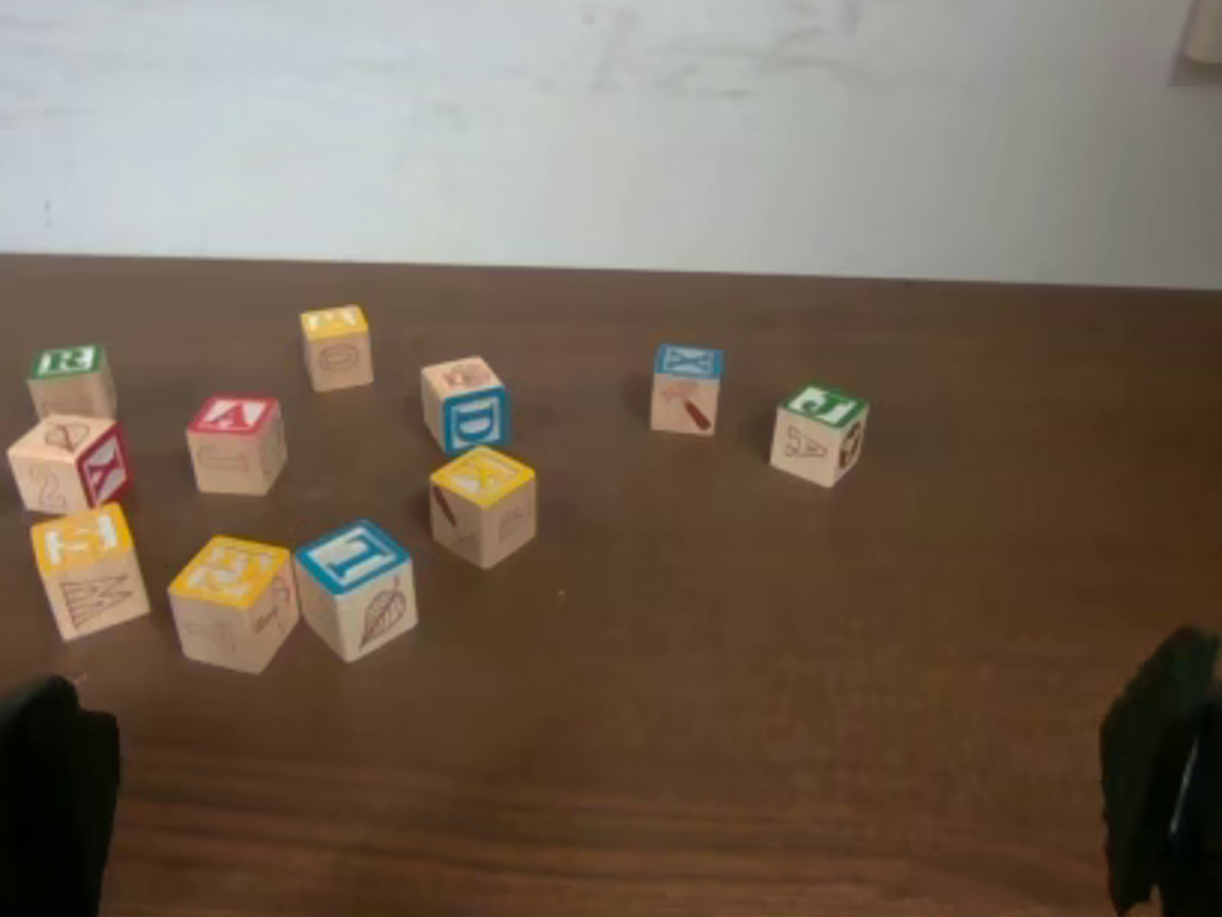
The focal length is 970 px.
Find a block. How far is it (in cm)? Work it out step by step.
Location: (354, 566)
Edges: (331, 537), (384, 644)
Span in pixels = sqrt((384 - 331)^2 + (644 - 537)^2) = 119 px
Real span ≈ 4.2 cm
Depth = focal length * real span / span in pixels = 970 * 4.2 / 119 = 34.2 cm
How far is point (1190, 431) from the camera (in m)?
0.48
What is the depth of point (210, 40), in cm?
57.4
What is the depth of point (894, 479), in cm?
43.6
